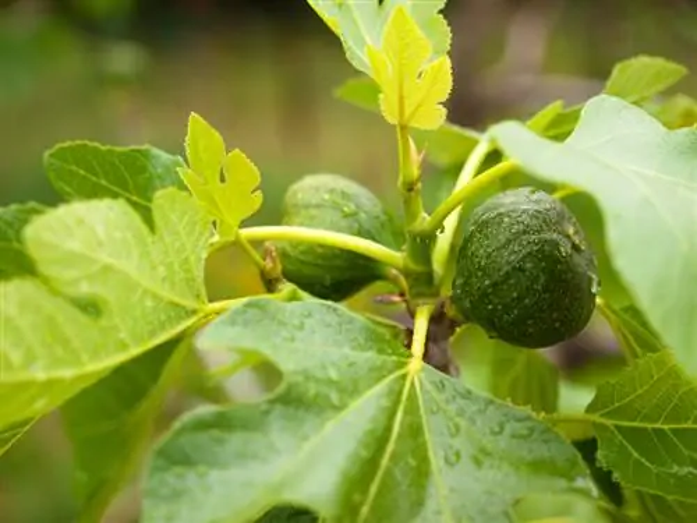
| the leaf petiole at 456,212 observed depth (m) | 0.61 |
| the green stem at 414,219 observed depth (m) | 0.58 |
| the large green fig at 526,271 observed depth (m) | 0.55 |
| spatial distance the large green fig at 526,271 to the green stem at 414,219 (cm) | 4 |
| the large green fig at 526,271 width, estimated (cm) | 4 |
